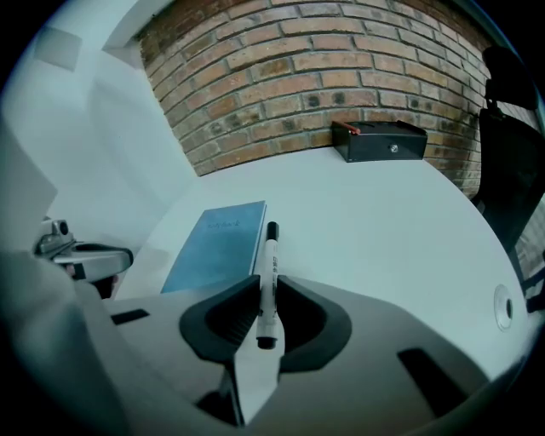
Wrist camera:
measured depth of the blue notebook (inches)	7.5
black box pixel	x=379, y=140
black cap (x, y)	x=272, y=231
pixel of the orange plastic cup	not in view
